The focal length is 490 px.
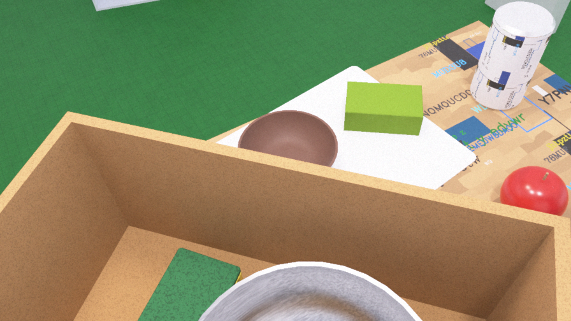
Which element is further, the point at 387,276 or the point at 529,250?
the point at 387,276

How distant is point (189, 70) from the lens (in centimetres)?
195.0

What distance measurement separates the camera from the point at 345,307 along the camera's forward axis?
0.369 meters

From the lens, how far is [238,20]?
7.041ft

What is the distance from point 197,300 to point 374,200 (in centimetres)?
19.1

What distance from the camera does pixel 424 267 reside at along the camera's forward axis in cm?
42.4

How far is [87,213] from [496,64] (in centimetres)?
48.4

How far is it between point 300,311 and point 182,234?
0.191 m

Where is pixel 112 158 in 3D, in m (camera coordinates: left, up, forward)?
(0.155, 0.001, 0.443)

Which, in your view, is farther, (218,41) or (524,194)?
(218,41)

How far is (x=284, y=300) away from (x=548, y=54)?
6.316 ft

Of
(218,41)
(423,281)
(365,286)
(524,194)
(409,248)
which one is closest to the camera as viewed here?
(365,286)

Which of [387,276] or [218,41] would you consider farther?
[218,41]

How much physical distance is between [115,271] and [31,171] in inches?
6.60

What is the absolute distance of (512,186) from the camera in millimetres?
506

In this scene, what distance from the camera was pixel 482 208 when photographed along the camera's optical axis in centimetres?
34.5

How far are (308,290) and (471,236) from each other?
0.129m

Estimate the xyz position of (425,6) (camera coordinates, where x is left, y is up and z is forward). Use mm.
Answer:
(-611, 675, 2153)

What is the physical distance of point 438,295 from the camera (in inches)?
17.92

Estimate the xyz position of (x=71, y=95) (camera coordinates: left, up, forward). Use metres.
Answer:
(0.821, 0.250, 1.888)

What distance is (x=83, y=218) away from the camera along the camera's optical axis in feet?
1.515

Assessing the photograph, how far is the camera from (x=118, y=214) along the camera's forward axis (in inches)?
20.46

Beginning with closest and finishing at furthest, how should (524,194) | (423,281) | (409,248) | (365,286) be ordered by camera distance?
(365,286) < (409,248) < (423,281) < (524,194)
